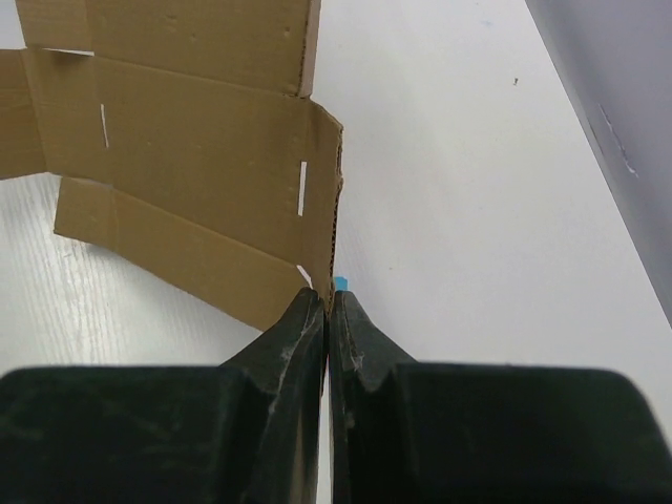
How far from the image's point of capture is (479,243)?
44.4cm

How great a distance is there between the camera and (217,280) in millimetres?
256

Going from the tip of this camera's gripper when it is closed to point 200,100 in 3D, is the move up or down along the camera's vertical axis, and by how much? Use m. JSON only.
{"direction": "up", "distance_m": 0.100}

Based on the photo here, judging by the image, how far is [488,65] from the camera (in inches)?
19.84

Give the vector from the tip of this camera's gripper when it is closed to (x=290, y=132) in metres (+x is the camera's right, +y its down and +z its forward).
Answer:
(-0.018, -0.074, 0.047)

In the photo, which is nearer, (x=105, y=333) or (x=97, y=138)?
(x=97, y=138)

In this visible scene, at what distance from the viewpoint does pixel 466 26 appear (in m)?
0.509

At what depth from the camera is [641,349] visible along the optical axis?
469 mm

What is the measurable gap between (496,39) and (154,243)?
1.573 feet

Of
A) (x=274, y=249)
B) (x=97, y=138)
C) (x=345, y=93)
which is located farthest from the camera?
(x=345, y=93)

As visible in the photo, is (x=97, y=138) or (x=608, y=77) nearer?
(x=97, y=138)

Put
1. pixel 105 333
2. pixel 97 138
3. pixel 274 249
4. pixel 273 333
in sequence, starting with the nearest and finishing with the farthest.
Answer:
pixel 273 333, pixel 274 249, pixel 97 138, pixel 105 333

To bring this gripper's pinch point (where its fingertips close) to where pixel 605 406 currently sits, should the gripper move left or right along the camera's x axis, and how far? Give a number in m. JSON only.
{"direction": "right", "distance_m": 0.023}

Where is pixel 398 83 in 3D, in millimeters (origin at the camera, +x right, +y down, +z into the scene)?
(74, -187, 464)

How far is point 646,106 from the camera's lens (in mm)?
484

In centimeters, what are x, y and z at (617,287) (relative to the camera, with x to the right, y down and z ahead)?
(33.5, 4.5, 48.0)

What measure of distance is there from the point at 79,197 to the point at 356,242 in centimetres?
24.1

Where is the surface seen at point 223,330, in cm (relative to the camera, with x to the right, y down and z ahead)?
(-9.7, 7.1, 36.1)

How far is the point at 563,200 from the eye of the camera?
48.6 centimetres

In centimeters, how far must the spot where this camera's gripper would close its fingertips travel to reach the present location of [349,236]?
26.2

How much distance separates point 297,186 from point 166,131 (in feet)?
0.340

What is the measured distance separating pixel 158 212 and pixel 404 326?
248 mm

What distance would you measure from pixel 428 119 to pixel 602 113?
0.814ft

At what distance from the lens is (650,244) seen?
0.506 metres

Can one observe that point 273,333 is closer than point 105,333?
Yes

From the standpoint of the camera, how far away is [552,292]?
45.5 cm

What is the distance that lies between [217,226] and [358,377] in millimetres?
190
